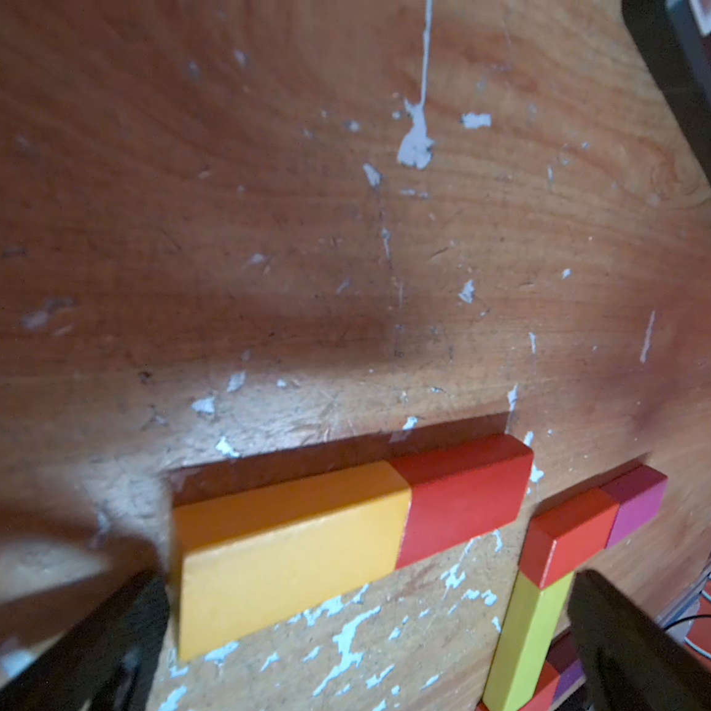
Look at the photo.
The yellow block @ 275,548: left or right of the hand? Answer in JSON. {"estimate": "left"}
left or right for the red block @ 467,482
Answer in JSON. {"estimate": "right"}
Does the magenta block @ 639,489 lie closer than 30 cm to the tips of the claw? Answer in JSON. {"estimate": true}
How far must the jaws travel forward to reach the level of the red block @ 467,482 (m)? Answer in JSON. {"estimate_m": 0.039}
